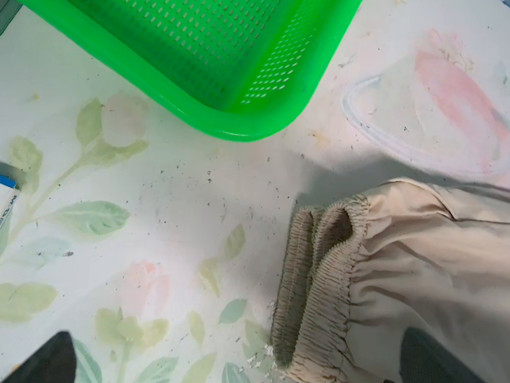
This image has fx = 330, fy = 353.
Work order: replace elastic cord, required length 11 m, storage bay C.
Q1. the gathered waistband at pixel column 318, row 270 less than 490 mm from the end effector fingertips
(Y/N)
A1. Y

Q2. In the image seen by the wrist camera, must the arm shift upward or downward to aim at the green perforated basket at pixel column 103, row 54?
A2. up

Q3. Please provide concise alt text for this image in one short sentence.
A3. A basket and a piece of clothing lie on a floral-patterned surface.

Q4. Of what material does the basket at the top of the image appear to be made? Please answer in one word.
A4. Plastic

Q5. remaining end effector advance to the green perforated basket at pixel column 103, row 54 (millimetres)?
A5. 137 mm

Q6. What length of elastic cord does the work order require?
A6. The work order requires 11 m of elastic cord.

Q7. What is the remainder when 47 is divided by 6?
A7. The remainder is 5.

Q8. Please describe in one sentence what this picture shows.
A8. The picture shows part of a bright container with small holes, a beige garment with gathered elastic, and a translucent item resting on a pale surface with a floral pattern and scattered dark specks.

